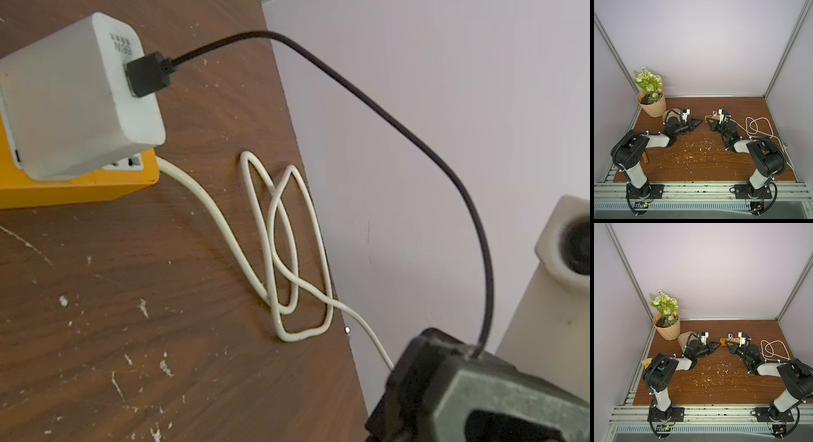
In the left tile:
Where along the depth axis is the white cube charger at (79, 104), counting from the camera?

19.2cm.

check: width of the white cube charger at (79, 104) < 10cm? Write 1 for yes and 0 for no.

1

